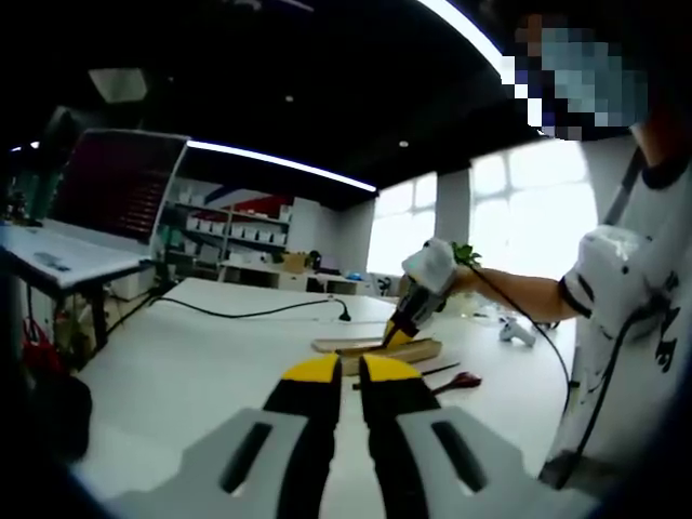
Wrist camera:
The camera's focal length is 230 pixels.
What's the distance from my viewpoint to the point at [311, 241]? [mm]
5343

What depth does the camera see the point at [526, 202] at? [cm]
200.9

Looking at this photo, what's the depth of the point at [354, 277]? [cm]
360.4

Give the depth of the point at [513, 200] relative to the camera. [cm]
217.0

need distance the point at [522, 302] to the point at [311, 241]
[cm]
521.0

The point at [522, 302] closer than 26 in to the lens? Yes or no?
yes

